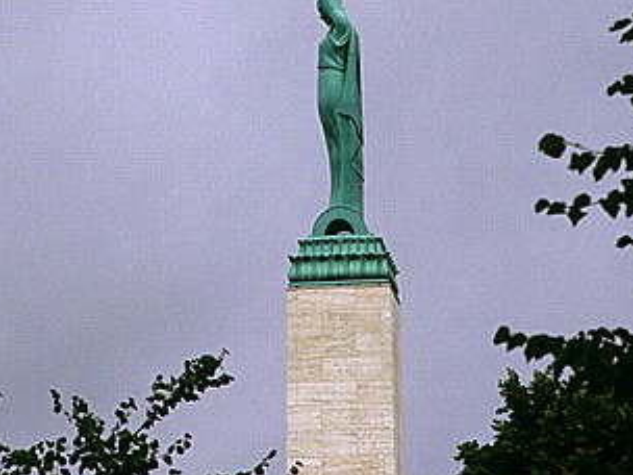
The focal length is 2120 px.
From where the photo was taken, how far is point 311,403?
44570mm

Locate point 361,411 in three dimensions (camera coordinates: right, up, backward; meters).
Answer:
(0.94, -3.64, -44.43)

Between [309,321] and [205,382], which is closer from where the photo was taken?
[205,382]

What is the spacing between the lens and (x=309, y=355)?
44.9m

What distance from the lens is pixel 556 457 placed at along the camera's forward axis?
35.5m

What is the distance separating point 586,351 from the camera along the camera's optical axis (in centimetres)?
1415

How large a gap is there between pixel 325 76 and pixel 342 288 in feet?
20.1

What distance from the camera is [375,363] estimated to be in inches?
1762

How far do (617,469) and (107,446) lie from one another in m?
9.01

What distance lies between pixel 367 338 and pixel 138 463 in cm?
2281

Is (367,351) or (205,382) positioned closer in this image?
(205,382)

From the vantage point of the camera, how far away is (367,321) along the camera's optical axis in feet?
148

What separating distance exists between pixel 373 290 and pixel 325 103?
564cm

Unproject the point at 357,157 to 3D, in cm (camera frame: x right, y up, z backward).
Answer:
(93, 184, -4888)

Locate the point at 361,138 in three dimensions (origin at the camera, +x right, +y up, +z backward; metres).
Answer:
(1.04, 2.30, -49.39)

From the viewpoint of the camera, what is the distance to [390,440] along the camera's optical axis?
1735 inches

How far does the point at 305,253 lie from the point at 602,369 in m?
32.0

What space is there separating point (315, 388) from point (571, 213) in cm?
3034

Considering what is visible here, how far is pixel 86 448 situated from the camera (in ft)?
73.7

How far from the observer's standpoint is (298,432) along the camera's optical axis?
4421 cm
